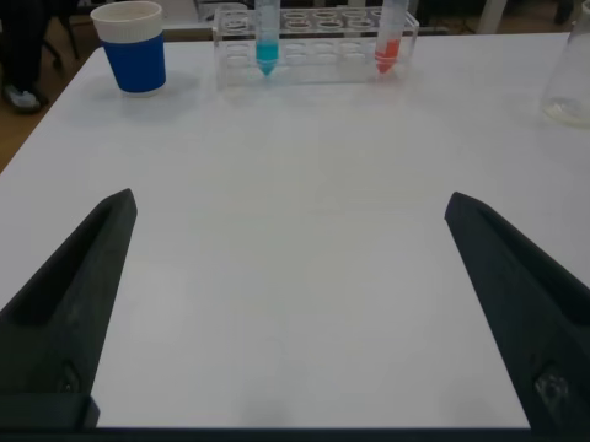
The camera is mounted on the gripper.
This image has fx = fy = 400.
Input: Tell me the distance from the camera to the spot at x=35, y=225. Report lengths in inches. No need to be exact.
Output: 12
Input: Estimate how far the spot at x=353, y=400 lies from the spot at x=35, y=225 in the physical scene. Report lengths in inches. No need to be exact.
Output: 11
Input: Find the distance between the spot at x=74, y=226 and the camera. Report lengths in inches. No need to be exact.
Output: 12
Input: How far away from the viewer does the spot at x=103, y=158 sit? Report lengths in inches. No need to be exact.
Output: 15
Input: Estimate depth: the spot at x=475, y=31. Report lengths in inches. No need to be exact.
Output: 111
